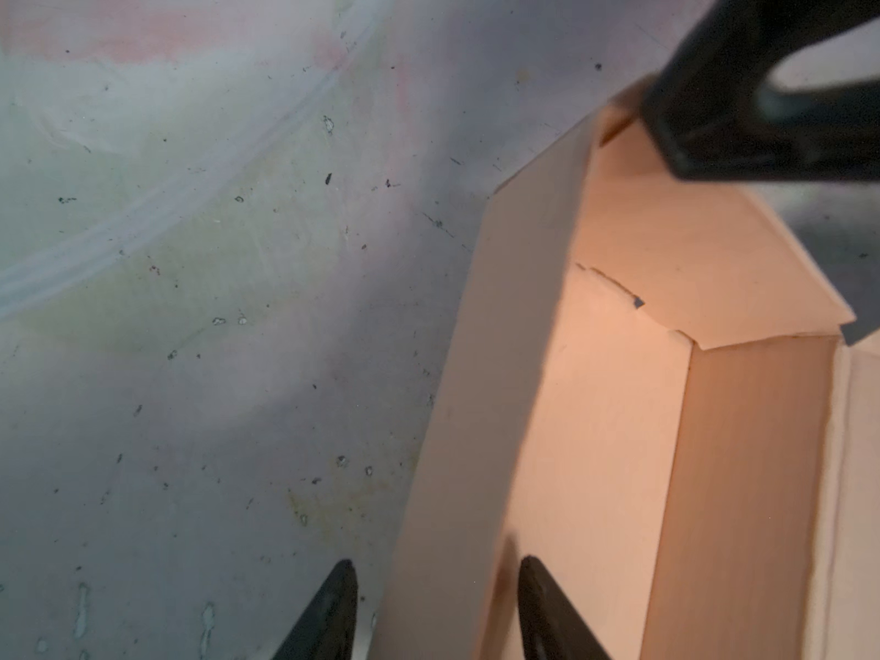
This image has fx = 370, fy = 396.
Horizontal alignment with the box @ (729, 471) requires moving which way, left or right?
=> Right.
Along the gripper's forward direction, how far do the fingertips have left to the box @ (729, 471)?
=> 0.028 metres.
